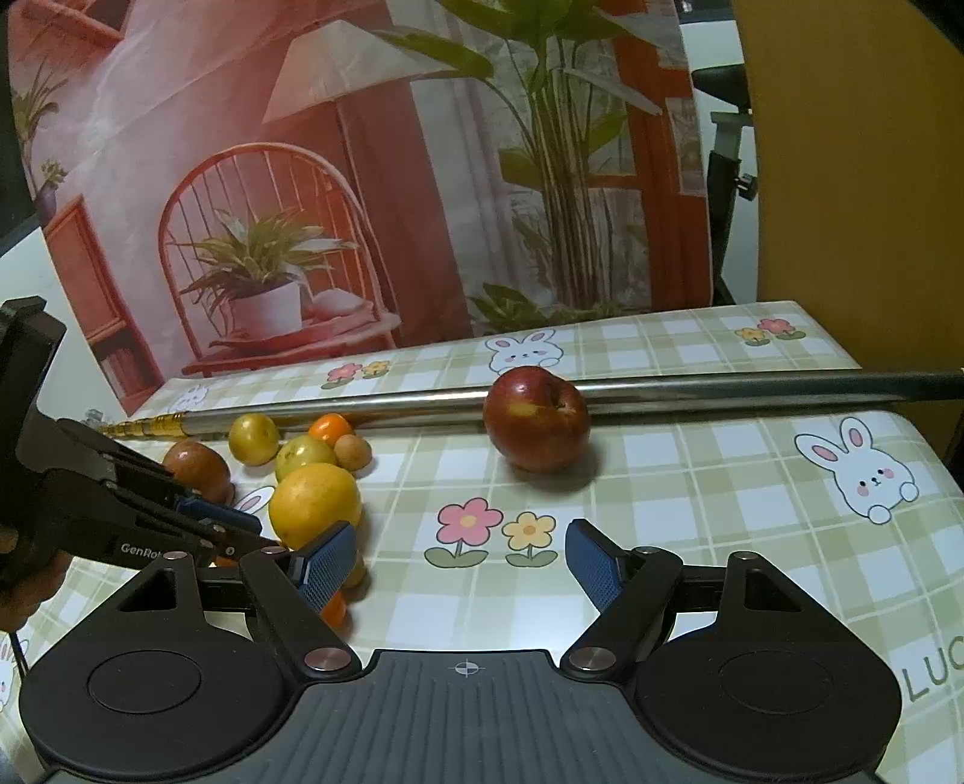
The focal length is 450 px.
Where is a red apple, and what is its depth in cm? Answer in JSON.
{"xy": [534, 415], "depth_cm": 25.7}
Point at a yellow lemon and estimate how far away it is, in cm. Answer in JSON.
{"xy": [316, 496], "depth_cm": 25.5}
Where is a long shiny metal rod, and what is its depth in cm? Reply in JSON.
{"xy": [778, 390], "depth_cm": 26.6}
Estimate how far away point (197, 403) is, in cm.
52.6
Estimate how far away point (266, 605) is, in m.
0.066
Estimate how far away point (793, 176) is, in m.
0.320
